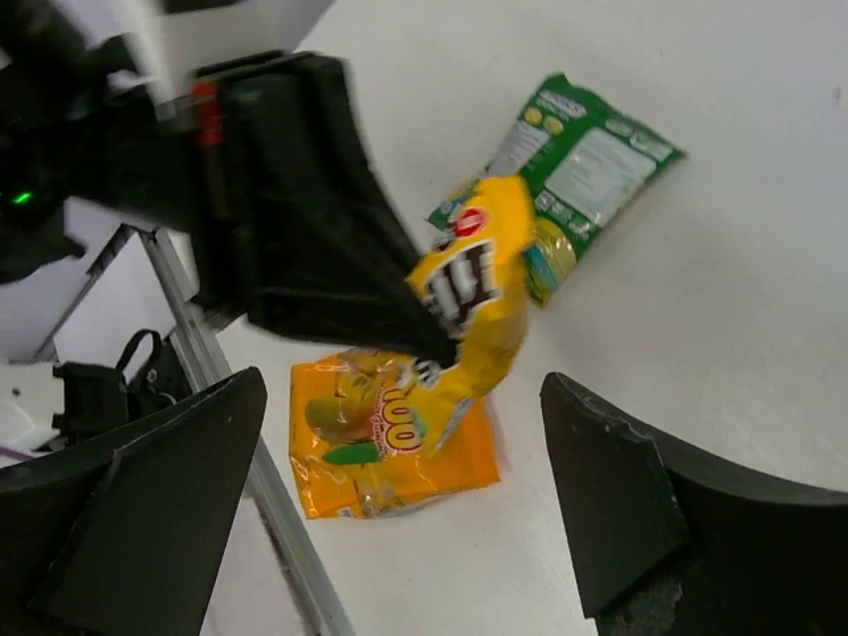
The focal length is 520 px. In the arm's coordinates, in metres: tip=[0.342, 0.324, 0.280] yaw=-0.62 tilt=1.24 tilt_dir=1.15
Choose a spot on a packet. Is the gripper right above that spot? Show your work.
Packet: at (584, 158)
Going straight down, the gripper lands at: (599, 445)
Offset right in the image ≈ 0.016 m, ignoring height (the point only appears left of the landing spot because of the viewpoint)
Offset up in the image ≈ 0.205 m
Image right, in the arm's axes = (cos(yaw), sin(yaw)) = (cos(-0.62), sin(-0.62)) = (0.814, -0.581)
Image up, in the arm's axes = (-sin(yaw), cos(yaw)) = (0.581, 0.814)
Move = offset right × image right + offset up × image up = 0.016 × (0.814, -0.581) + 0.205 × (0.581, 0.814) = (0.132, 0.158) m
Target = tip + move = (0.342, 0.324) + (0.132, 0.158) = (0.474, 0.482) m
Length of the move = √(0.132² + 0.158²) = 0.206 m
Lined up (within 0.02 m)? 0.206 ≥ 0.02, so no
